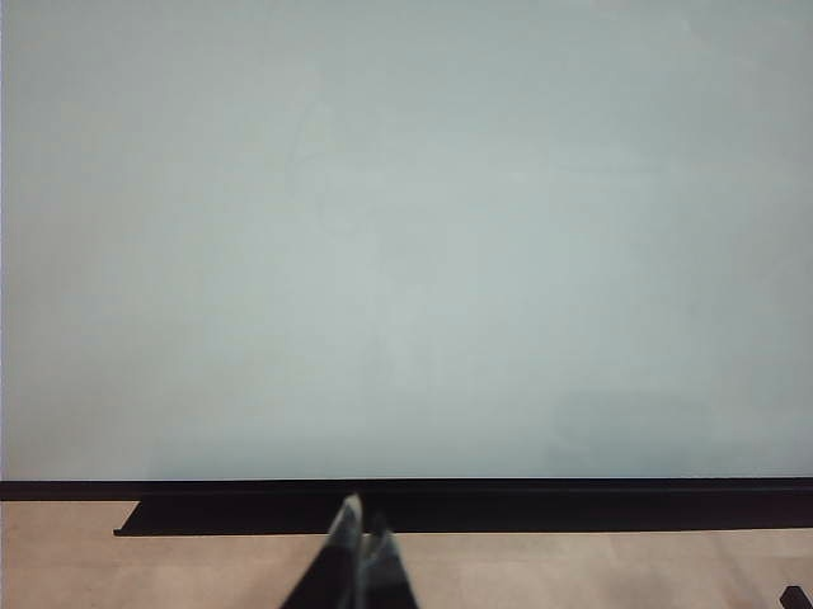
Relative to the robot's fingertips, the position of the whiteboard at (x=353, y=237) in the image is higher.
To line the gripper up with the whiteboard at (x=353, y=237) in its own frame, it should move 49 mm left and 107 mm down.
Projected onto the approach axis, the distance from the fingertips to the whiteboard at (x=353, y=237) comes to 391 mm.
